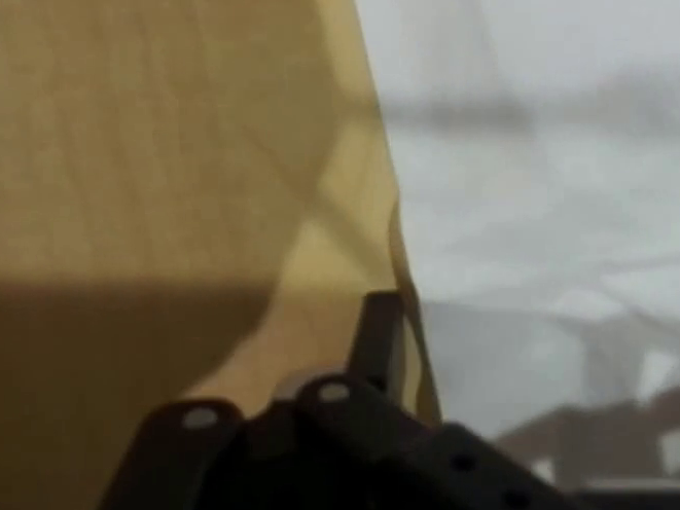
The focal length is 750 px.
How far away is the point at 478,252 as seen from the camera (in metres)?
0.170

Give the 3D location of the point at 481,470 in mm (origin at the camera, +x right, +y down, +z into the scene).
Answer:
(17, 26, 89)

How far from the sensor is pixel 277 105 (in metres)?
0.172

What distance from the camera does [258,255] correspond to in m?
0.175

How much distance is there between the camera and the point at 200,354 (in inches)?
7.00

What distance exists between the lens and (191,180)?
17.5 cm

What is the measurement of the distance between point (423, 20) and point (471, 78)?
1.7 centimetres

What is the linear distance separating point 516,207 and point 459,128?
2.2 cm

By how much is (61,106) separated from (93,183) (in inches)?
0.70

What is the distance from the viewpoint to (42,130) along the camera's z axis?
17.8cm

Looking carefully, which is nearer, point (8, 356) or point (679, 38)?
point (679, 38)

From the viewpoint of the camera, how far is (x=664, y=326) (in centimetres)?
16.7

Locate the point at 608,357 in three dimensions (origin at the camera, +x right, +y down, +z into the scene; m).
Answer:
(0.062, 0.024, 0.169)

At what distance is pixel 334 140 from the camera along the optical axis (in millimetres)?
172

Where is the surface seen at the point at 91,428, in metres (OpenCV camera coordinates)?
(-0.054, 0.039, 0.181)

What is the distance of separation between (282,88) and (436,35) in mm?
36

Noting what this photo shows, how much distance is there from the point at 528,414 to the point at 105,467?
0.316ft

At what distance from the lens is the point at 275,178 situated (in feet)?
0.569

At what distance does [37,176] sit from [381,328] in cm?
8.8
